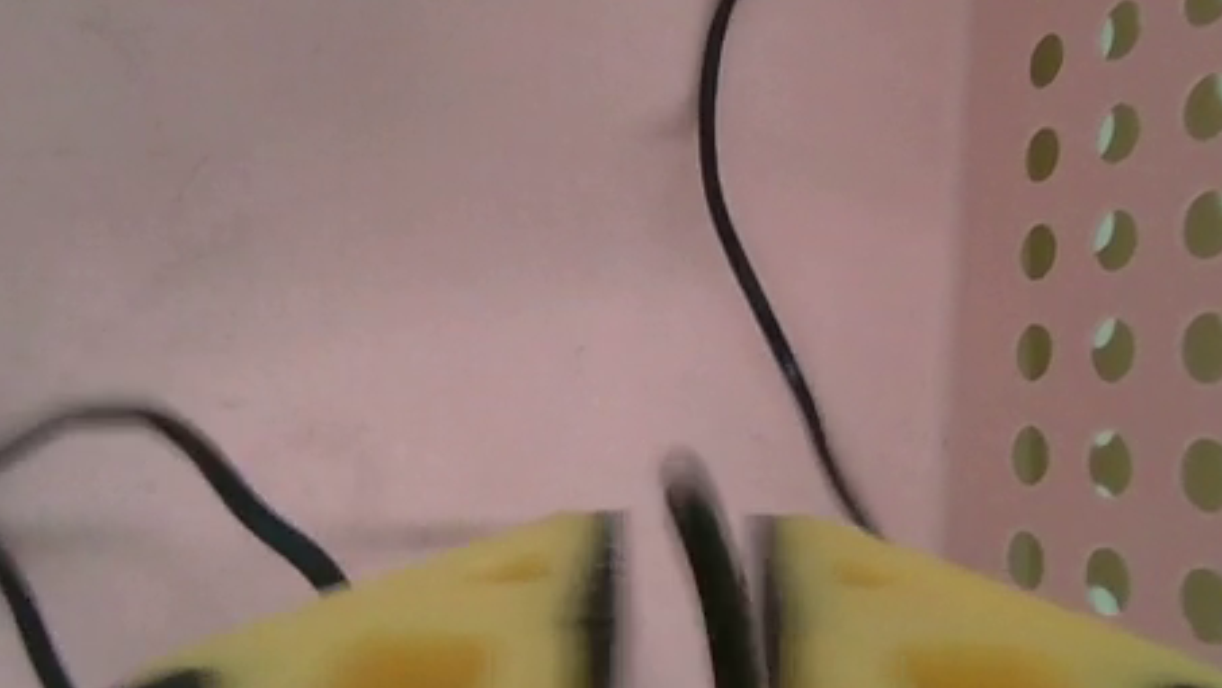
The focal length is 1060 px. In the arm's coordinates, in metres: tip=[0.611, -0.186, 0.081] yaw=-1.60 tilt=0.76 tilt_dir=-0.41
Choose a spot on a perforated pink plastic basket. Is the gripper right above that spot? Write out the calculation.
Perforated pink plastic basket: pixel (1172, 138)
Spot straight below the gripper: (564, 524)
Error right in the image ≈ 0.066 m
Error up in the image ≈ 0.050 m
Image right, in the arm's axes = (cos(yaw), sin(yaw)) = (cos(-1.60), sin(-1.60)) = (-0.029, -1.000)
Image up, in the arm's axes = (-sin(yaw), cos(yaw)) = (1.000, -0.029)
Move = error right × image right + error up × image up = 0.066 × (-0.029, -1.000) + 0.050 × (1.000, -0.029) = (0.048, -0.067) m
Target = tip + move = (0.611, -0.186) + (0.048, -0.067) = (0.659, -0.253) m
Distance to move = √(0.048² + (-0.067)²) = 0.082 m
Lined up (within 0.02 m)? 0.082 ≥ 0.02, so no
